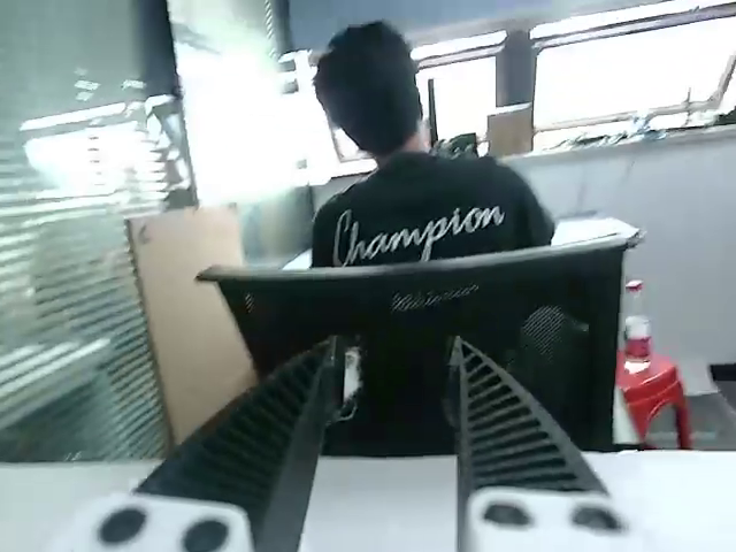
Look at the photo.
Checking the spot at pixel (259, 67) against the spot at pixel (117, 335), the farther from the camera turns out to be the spot at pixel (259, 67).
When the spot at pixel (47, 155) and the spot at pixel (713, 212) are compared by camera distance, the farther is the spot at pixel (713, 212).
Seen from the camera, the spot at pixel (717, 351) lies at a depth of 6 ft.
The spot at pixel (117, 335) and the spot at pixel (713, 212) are 6 ft apart.
